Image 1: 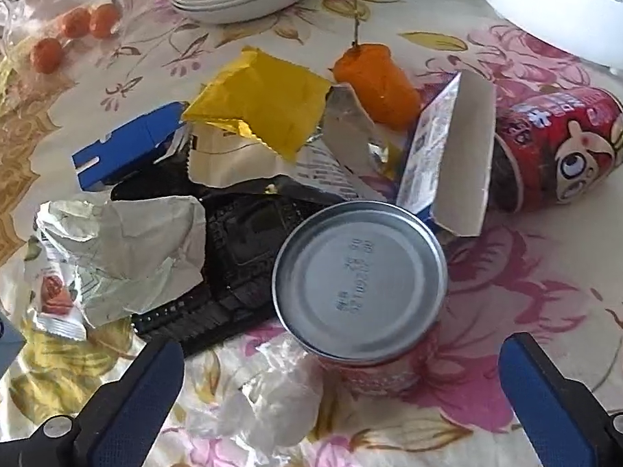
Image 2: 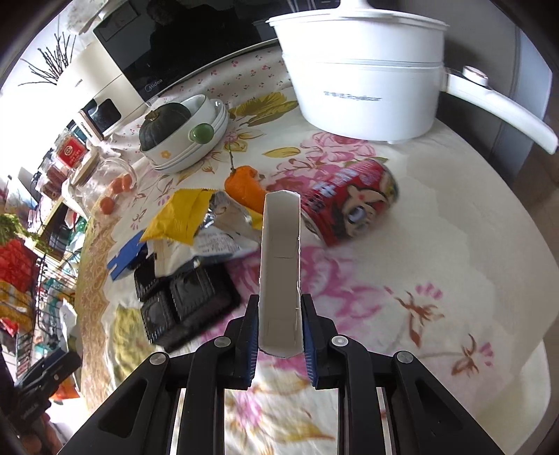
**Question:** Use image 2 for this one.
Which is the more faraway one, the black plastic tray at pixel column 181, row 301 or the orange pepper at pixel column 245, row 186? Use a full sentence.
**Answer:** Between the black plastic tray at pixel column 181, row 301 and the orange pepper at pixel column 245, row 186, the one lying at greater depth is the orange pepper.

